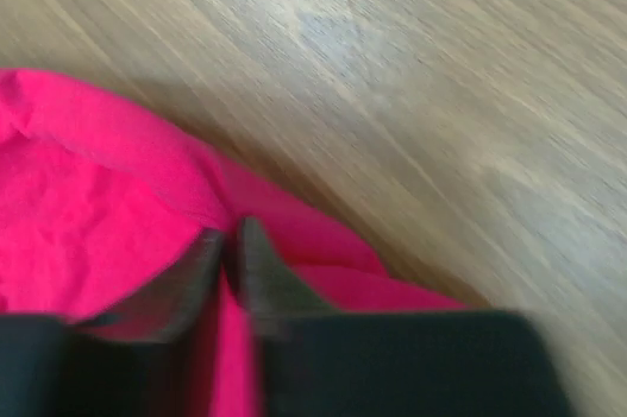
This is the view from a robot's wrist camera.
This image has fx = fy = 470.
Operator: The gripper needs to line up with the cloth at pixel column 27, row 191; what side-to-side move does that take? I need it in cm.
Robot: left: 12.4 cm
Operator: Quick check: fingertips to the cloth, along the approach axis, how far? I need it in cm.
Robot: about 8.4 cm
